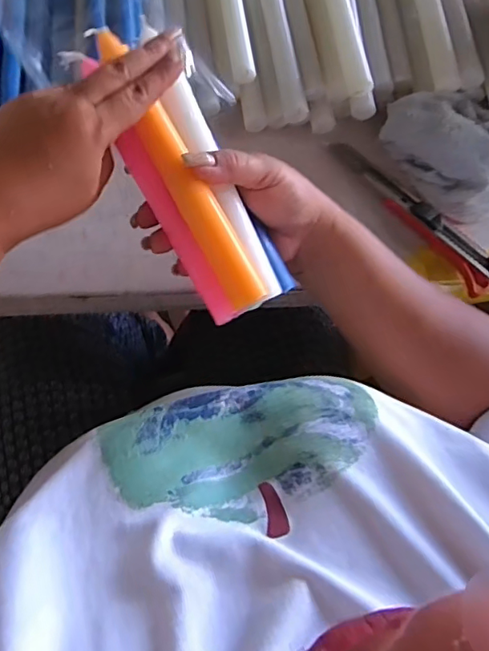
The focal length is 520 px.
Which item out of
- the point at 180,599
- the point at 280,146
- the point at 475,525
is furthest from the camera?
the point at 280,146

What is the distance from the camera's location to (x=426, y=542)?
0.25 meters

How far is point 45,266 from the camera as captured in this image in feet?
1.34

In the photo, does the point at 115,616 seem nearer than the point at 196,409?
Yes

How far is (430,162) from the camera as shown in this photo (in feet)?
1.60

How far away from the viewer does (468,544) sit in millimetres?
245

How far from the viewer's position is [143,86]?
0.28m

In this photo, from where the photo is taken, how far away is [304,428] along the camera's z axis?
11.88 inches

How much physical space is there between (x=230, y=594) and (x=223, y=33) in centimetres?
47.8

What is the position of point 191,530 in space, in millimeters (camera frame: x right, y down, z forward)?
(-26, 93, 256)

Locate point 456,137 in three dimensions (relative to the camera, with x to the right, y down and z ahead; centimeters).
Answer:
(18.5, -17.0, 46.9)

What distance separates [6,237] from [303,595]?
218 millimetres

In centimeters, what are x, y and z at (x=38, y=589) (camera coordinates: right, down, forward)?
(-8.9, 11.0, 22.7)

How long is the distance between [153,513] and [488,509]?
0.15 meters

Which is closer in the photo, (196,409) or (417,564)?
(417,564)

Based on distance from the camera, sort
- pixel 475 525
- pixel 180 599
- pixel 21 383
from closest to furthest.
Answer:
pixel 180 599 < pixel 475 525 < pixel 21 383

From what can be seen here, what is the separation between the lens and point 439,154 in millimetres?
479

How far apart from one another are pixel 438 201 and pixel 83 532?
41.5 centimetres

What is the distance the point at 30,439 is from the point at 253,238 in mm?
337

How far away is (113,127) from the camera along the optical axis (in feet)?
0.89

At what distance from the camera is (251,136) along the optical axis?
0.48 meters

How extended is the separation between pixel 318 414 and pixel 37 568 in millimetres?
161

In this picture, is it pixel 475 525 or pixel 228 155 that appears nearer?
pixel 475 525
